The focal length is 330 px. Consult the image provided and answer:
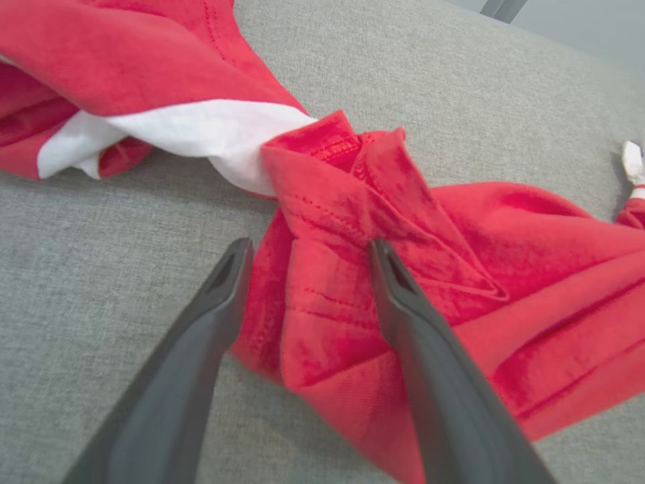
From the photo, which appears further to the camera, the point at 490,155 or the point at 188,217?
the point at 490,155

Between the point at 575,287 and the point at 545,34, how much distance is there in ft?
2.481

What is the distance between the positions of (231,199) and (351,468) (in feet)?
0.377

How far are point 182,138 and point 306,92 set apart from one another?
0.327ft

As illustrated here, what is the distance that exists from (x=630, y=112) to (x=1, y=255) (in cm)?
44.8

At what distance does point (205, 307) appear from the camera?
0.077 metres

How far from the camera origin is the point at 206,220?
135mm

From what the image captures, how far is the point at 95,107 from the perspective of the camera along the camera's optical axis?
0.090 meters

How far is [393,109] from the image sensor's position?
0.195 meters

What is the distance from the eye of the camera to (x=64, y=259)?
11.5 centimetres

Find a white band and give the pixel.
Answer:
[185, 132]

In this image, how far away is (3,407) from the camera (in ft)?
0.314

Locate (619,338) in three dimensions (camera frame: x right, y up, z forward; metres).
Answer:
(0.096, -0.031, 0.109)

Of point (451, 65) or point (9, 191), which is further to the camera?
point (451, 65)

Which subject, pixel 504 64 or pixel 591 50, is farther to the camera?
pixel 591 50

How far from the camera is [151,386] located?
6.1cm

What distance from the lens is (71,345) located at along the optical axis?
107 mm

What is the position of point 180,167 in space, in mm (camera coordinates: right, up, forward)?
(-64, 33, 141)
